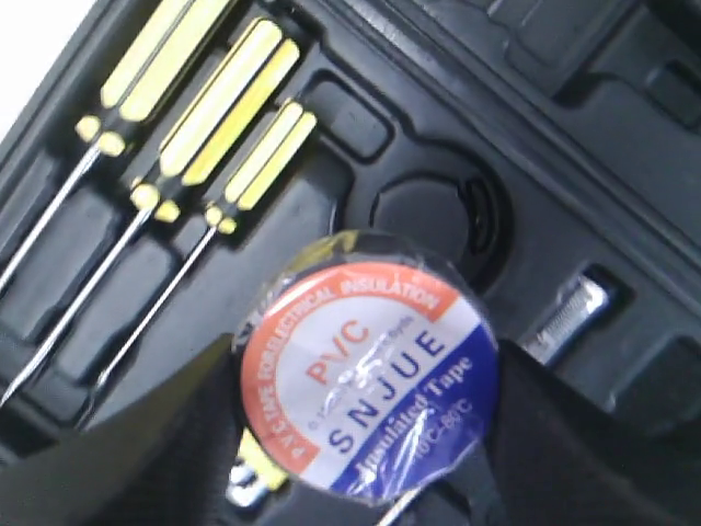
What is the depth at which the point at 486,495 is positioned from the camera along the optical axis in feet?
0.71

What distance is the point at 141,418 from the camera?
0.264 ft

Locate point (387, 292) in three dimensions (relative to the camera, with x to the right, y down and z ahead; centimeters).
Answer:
(0.7, 0.9, 10.1)

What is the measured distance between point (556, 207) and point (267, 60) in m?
0.11

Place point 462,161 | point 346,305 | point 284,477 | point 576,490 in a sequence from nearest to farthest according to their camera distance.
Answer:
point 576,490 < point 346,305 < point 462,161 < point 284,477

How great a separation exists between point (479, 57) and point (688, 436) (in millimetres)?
159

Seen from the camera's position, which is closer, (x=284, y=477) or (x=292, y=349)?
(x=292, y=349)

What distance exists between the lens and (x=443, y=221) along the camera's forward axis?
19.0 cm

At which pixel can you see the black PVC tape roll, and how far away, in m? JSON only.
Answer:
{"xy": [367, 378], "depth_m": 0.107}

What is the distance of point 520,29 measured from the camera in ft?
0.63

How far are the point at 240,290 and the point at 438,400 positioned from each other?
0.352 ft

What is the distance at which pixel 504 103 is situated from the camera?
176 millimetres

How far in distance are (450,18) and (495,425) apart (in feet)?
0.41

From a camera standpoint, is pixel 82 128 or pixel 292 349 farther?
pixel 82 128

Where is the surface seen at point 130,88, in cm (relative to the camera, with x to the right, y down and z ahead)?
(-7.6, -5.3, 19.0)

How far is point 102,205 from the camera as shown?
0.654 feet

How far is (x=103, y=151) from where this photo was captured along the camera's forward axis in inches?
7.71

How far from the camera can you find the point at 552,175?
17.9cm
